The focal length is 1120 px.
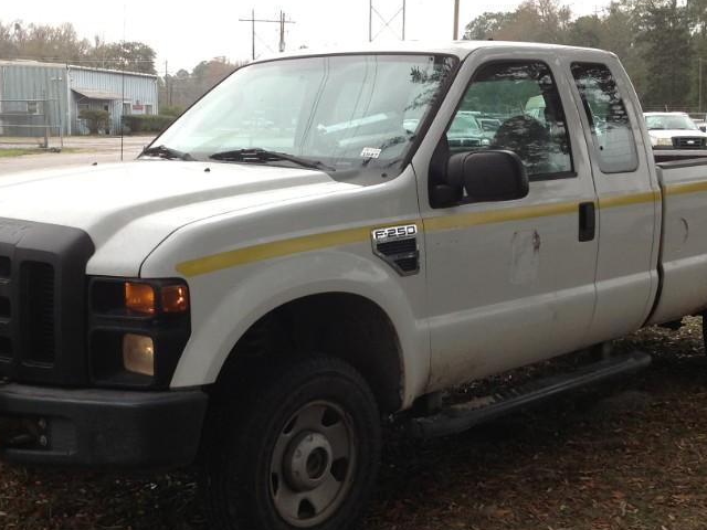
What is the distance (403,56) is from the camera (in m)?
5.15

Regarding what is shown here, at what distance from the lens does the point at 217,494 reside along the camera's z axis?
13.1ft

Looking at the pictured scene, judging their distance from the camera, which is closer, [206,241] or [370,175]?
[206,241]

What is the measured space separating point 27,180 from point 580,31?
7652cm

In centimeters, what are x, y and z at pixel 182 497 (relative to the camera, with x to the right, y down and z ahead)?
(-77, 104, 499)

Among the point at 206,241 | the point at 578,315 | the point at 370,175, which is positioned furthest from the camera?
the point at 578,315

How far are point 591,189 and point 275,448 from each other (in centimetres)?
223

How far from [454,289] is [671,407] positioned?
2.37 meters

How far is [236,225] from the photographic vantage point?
3915 mm

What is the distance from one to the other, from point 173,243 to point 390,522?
1.69 m

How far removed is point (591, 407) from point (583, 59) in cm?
203

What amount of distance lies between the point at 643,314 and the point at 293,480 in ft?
8.45

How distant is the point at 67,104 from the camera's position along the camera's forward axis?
162 feet

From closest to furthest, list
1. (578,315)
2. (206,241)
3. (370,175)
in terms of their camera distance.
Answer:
1. (206,241)
2. (370,175)
3. (578,315)

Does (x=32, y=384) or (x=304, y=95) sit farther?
(x=304, y=95)

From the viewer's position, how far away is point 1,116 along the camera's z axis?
128 ft

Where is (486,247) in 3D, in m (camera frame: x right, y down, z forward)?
(0.57, -0.07, 4.85)

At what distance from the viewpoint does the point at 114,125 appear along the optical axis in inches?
2374

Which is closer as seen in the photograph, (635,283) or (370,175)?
(370,175)

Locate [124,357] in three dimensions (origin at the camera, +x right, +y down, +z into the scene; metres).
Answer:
(-0.78, 0.31, 3.79)

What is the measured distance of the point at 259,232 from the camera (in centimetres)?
398

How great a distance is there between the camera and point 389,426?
5892mm

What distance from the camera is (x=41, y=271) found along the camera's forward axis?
12.5ft
